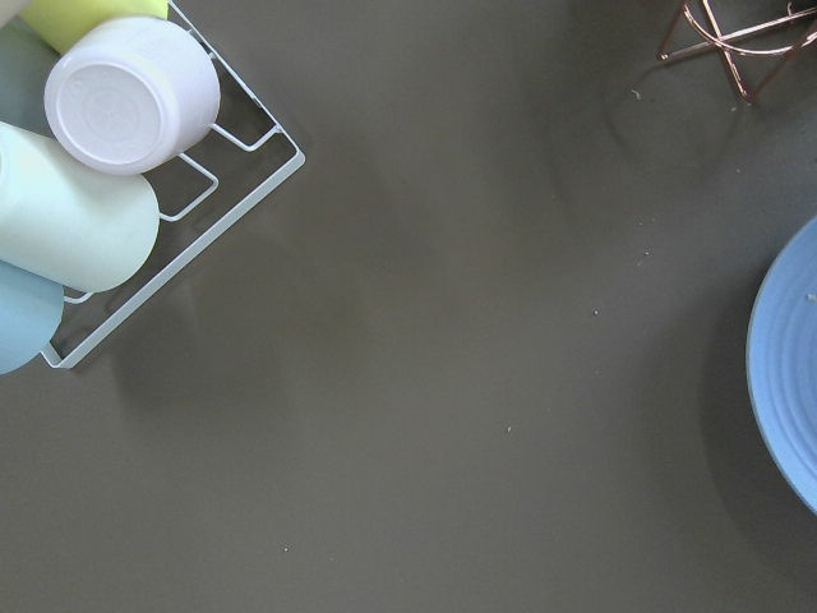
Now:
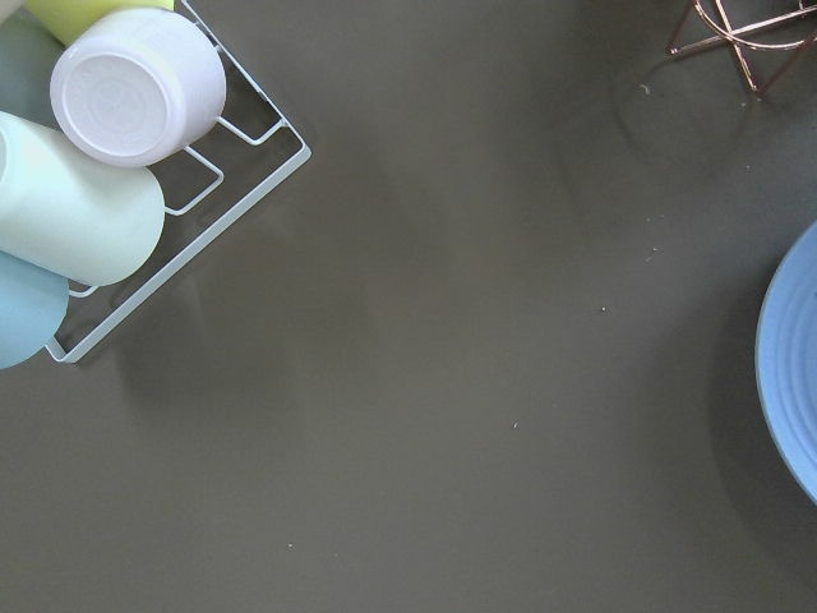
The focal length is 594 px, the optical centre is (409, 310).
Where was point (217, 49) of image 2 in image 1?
[211, 56]
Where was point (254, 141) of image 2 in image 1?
[249, 147]
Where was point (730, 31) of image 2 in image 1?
[720, 37]
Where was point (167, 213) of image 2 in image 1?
[162, 220]
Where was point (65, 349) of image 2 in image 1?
[61, 355]
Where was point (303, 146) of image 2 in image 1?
[297, 152]
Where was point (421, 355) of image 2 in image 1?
[416, 359]
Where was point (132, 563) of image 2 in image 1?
[128, 568]
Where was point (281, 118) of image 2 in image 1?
[275, 124]
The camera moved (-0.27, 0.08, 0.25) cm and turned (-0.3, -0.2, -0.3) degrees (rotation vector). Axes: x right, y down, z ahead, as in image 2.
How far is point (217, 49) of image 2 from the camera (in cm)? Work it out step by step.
In image 1: (211, 56)
Lens distortion: small
Corrected for the turn = (211, 56) rotated by (0.3, 0.2, 0.3) degrees = (214, 52)
Shift in x = 214 - 217 = -3 px, too small to triangulate
Depth ~ 42.9 cm
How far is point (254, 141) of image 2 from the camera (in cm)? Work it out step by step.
In image 1: (249, 147)
Lens distortion: small
Corrected for the turn = (249, 147) rotated by (0.3, 0.2, 0.3) degrees = (252, 143)
Shift in x = 252 - 254 = -2 px, too small to triangulate
Depth ~ 40.8 cm
